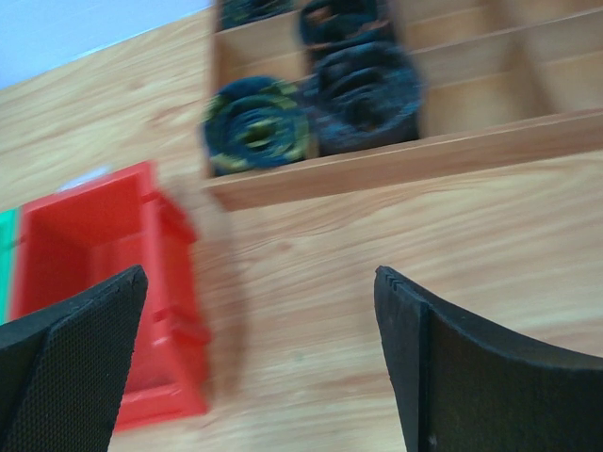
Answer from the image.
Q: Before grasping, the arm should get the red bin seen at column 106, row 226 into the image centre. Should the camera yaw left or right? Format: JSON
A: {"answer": "left"}
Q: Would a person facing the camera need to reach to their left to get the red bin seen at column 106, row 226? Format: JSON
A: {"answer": "no"}
